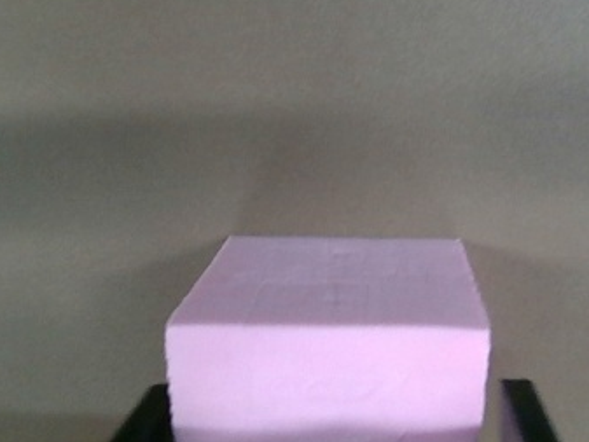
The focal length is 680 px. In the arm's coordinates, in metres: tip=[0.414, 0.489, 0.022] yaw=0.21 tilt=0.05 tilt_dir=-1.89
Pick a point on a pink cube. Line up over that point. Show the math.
Pink cube: at (331, 409)
Going straight down, the gripper lands at: (342, 404)
Gap right in the image ≈ 0.003 m
Gap up in the image ≈ 0.022 m
Image right, in the arm's axes = (cos(yaw), sin(yaw)) = (cos(0.21), sin(0.21)) = (0.978, 0.208)
Image up, in the arm's axes = (-sin(yaw), cos(yaw)) = (-0.208, 0.978)
Move = gap right · image right + gap up · image up = 0.003 · (0.978, 0.208) + 0.022 · (-0.208, 0.978) = (-0.002, 0.022) m
Target = tip + move = (0.414, 0.489) + (-0.002, 0.022) = (0.412, 0.511) m
Distance to move = √((-0.002)² + 0.022²) = 0.022 m
Lined up before the move (within 0.02 m)? 0.022 ≥ 0.02, so no
